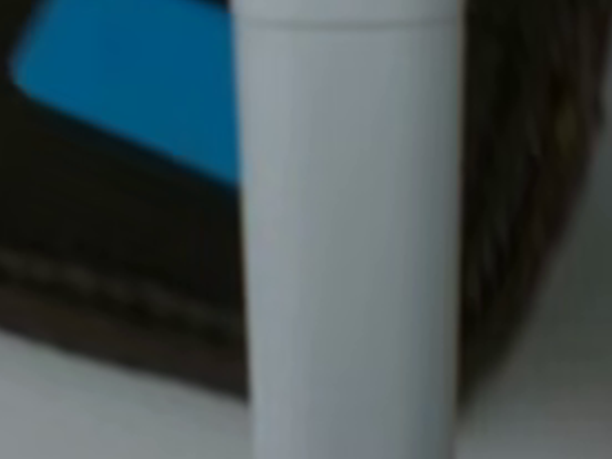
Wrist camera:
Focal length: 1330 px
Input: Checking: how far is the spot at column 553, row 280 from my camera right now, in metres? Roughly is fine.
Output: That's 0.41 m.
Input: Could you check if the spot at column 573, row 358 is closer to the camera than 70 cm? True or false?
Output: true
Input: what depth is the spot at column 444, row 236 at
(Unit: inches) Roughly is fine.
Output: 4 in, roughly.
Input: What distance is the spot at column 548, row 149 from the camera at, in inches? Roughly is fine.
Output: The spot at column 548, row 149 sits about 13 in away.
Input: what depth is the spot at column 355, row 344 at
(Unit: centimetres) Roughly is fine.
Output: Roughly 9 cm from the viewpoint.
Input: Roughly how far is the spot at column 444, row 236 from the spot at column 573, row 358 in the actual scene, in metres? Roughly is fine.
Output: Looks like 0.33 m.
